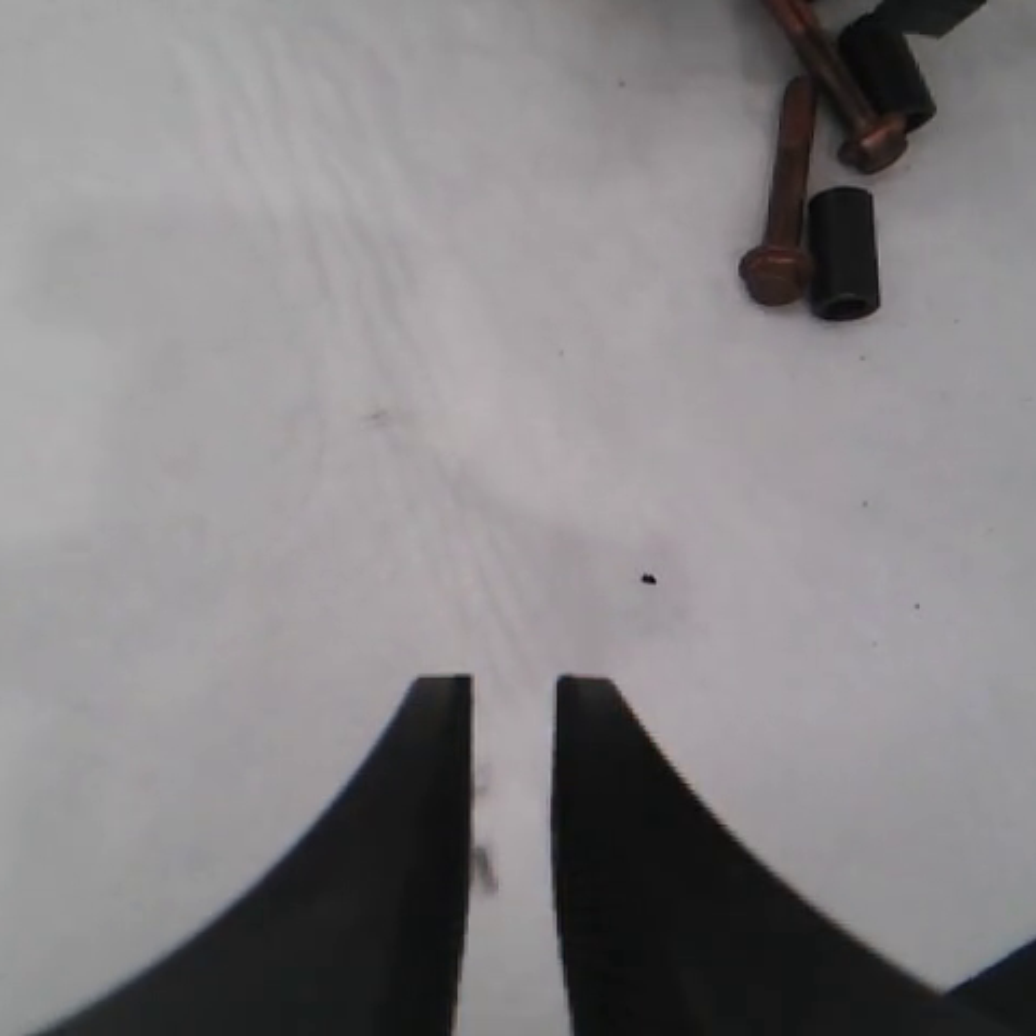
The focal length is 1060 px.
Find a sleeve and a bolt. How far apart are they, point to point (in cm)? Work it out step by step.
Sleeve: pixel (844, 227), depth ≈ 30.7 cm
Bolt: pixel (784, 195), depth ≈ 31.6 cm
Offset across the image ≈ 1.9 cm
Depth offset = 31.6 - 30.7 = 0.9 cm
Straight-line distance = √(offset across the image² + depth offset²) = √(1.9² + 0.9²) = 2.1 cm
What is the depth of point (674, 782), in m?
0.09
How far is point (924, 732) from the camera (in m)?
0.28
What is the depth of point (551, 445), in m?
0.28
